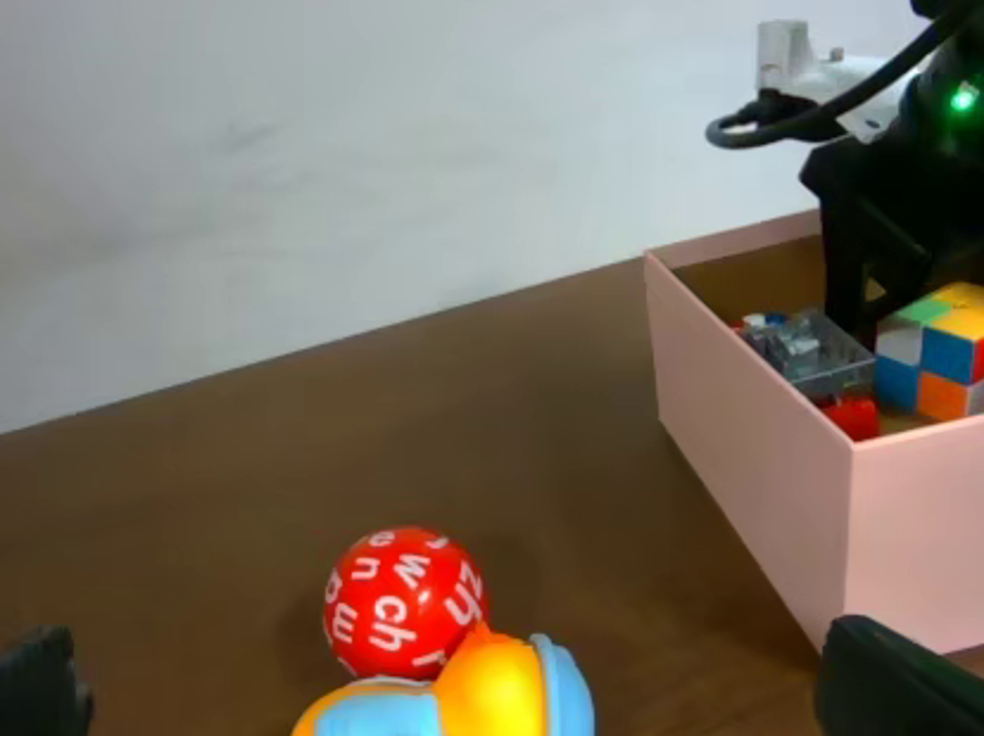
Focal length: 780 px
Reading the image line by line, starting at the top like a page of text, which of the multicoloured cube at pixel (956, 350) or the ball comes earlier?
The multicoloured cube.
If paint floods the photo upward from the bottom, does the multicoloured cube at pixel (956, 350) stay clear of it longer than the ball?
Yes.
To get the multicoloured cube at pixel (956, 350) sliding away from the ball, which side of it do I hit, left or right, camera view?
Left.
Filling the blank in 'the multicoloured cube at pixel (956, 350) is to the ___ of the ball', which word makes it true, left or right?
Right.
